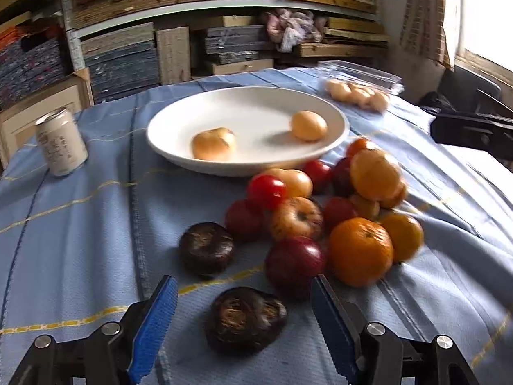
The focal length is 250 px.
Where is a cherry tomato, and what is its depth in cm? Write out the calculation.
Position in the image: (267, 191)
Opposite edges: (250, 180), (282, 200)
Apparent size = √((282 - 250)² + (200 - 180)²) = 38 px
True size ≈ 2.7 cm
Distance = focal length × true size / apparent size = 250 × 2.7 / 38 = 17.8 cm
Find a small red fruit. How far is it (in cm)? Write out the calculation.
Position in the image: (244, 217)
Opposite edges: (244, 199), (244, 241)
Apparent size = 241 - 199 = 42 px
True size ≈ 3.1 cm
Distance = focal length × true size / apparent size = 250 × 3.1 / 42 = 18.5 cm
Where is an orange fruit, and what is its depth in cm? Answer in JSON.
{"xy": [360, 250], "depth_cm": 14.0}
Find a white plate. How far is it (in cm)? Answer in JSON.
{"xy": [258, 114], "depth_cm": 37.1}
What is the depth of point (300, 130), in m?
0.29
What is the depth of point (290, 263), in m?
0.14
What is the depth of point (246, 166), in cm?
21.6
